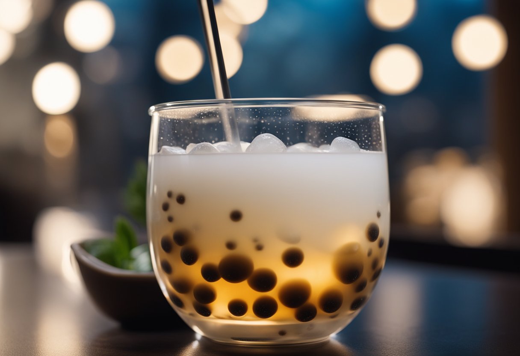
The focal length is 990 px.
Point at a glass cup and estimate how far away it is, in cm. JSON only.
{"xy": [267, 215], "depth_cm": 36.4}
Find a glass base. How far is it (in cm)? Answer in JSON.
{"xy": [264, 331], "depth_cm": 36.9}
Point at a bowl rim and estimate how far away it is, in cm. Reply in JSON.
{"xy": [103, 265], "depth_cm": 42.3}
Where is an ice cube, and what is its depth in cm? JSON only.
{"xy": [266, 144], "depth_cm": 36.8}
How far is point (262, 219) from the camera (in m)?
0.364
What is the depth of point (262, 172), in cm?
36.6
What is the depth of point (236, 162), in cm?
36.8
